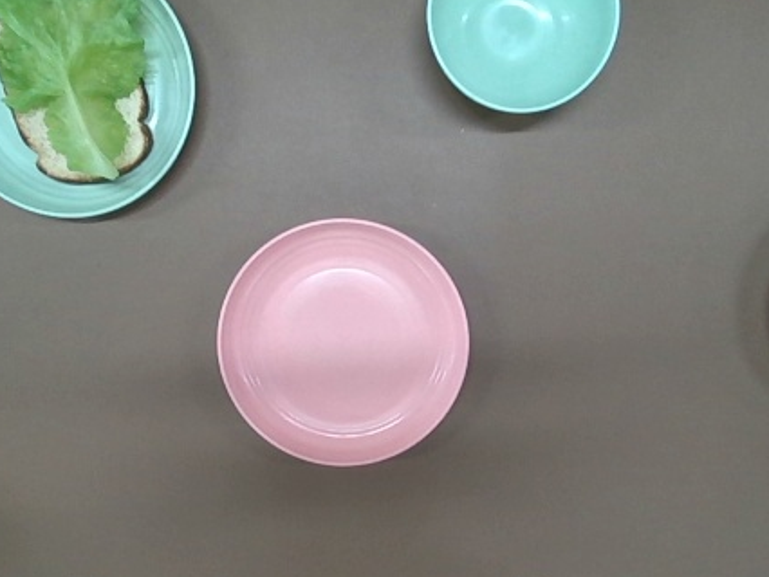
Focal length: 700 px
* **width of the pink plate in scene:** 19.8 cm.
